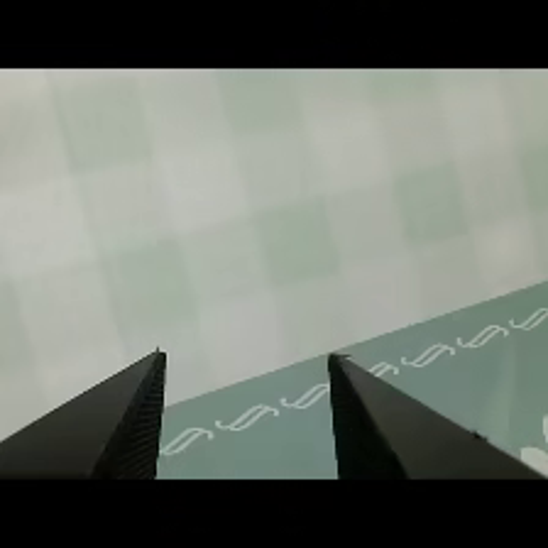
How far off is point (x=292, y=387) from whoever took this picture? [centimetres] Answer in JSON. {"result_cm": 30.6}
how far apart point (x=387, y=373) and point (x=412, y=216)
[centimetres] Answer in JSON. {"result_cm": 8.6}
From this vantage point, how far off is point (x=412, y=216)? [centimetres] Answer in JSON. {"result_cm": 32.0}
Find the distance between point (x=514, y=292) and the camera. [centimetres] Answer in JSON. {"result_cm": 33.6}
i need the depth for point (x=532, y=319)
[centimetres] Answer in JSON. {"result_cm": 33.9}
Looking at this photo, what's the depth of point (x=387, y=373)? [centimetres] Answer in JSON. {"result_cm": 31.9}
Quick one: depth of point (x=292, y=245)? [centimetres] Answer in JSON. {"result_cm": 30.4}
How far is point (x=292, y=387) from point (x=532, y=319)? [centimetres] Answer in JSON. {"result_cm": 14.8}
